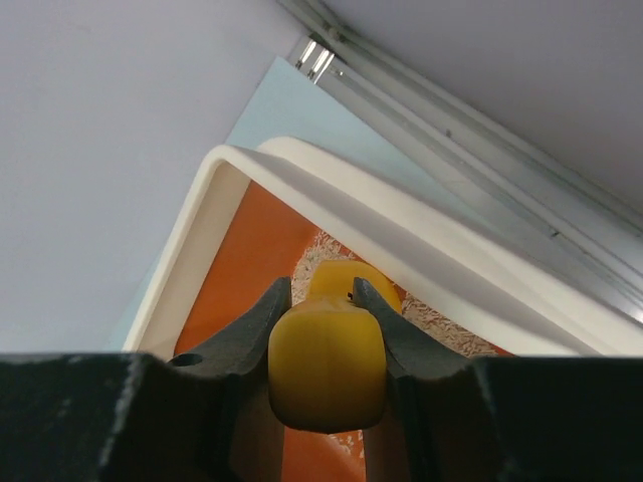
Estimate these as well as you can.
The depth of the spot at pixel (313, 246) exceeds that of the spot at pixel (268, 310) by 0.332 m.
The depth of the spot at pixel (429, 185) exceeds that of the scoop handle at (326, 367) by 0.304 m.
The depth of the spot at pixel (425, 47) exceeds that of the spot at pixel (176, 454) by 0.315 m.
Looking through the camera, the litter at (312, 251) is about 0.441 m away.
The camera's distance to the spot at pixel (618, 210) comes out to 0.325 m.
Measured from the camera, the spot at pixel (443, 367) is 0.070 m away.
